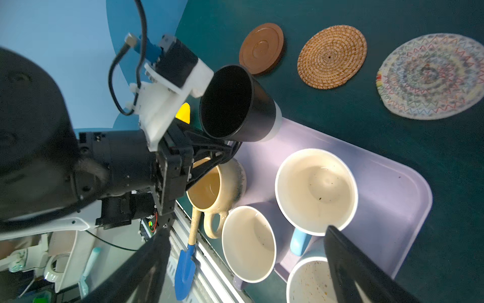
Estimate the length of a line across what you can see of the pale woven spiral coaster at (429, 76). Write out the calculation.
Actual span: about 10.8 cm
Edge pixels: (429, 34), (429, 119)
Apparent span = 119 - 34 = 85 px
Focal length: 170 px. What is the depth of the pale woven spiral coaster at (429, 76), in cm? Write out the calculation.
Depth = focal length * actual span / apparent span = 170 * 10.8 / 85 = 21.6 cm
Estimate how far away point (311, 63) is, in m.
0.309
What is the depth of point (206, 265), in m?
0.365
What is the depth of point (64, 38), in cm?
45.9
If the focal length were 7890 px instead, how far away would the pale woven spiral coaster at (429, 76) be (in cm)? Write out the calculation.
Depth = focal length * actual span / apparent span = 7890 * 10.8 / 85 = 1002.5 cm
